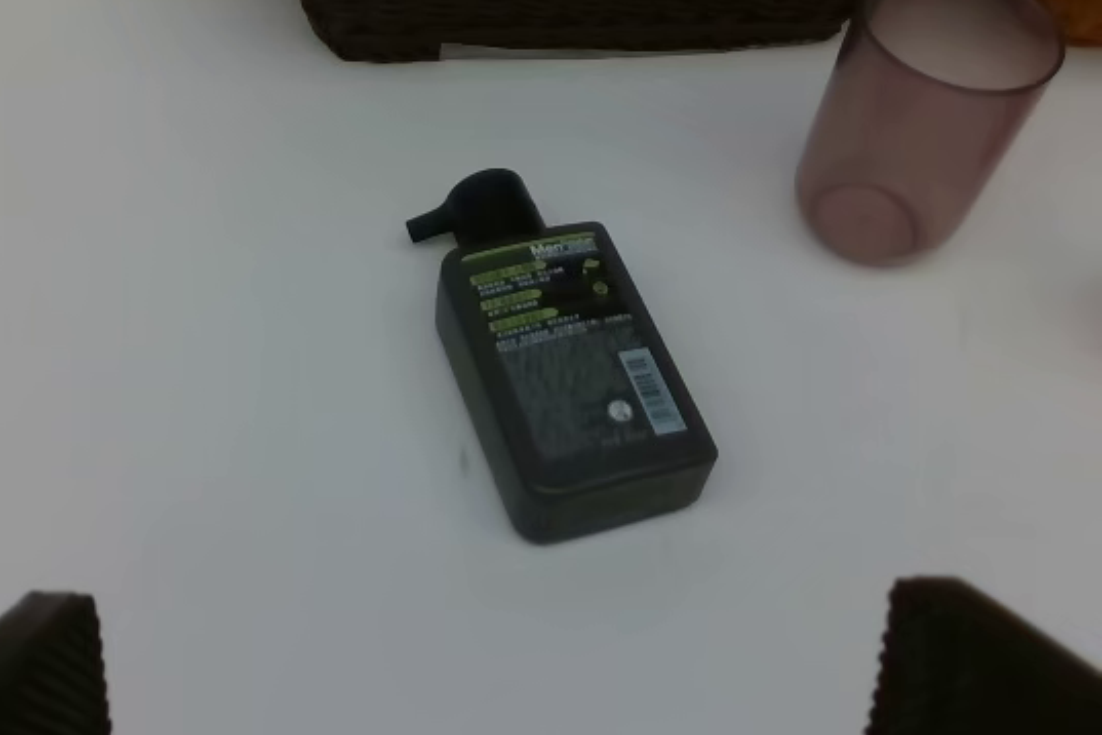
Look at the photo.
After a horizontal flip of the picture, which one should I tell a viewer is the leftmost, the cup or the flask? The cup
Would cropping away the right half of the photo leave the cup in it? No
